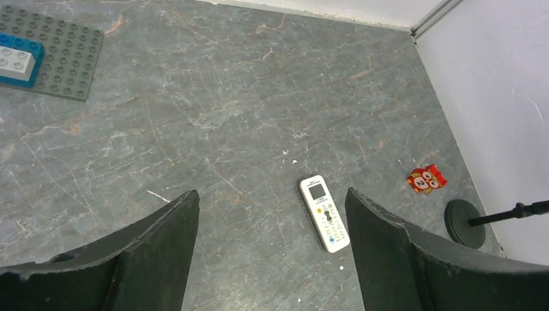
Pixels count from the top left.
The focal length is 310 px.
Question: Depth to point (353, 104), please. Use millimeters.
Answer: I'd say 684 millimeters.

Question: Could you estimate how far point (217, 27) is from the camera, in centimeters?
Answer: Somewhere near 60.2 centimeters.

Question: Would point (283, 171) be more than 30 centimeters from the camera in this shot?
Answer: yes

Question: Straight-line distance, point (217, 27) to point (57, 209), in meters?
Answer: Estimated: 0.418 meters.

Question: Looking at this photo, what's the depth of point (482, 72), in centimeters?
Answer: Roughly 78.8 centimeters from the viewpoint.

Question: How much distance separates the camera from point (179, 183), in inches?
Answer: About 18.4 inches.

